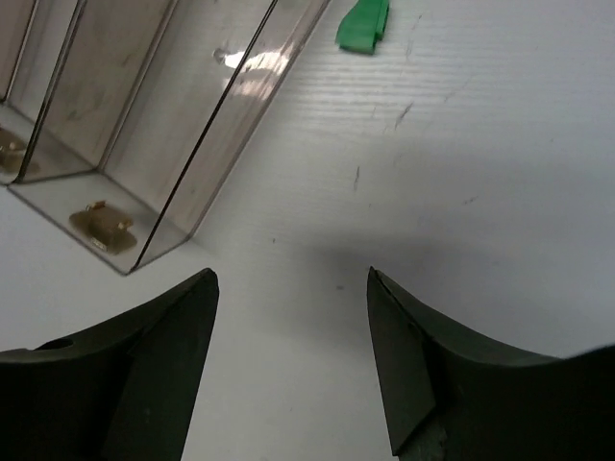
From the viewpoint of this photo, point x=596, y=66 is 185 mm away.
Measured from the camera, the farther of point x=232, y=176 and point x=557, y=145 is point x=232, y=176.
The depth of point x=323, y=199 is 232 mm.
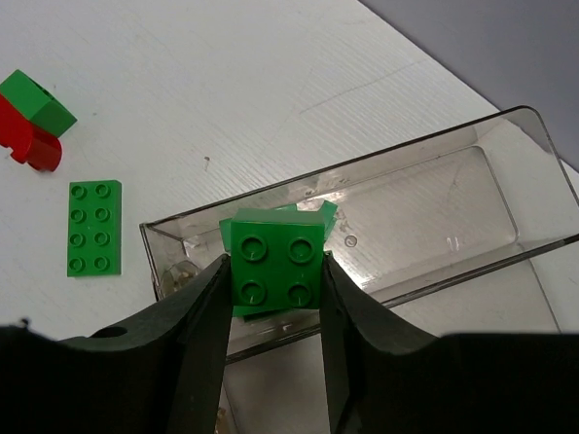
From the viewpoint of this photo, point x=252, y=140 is 271 mm away.
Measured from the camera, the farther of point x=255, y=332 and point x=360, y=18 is point x=360, y=18.
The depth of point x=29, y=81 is 243 mm.
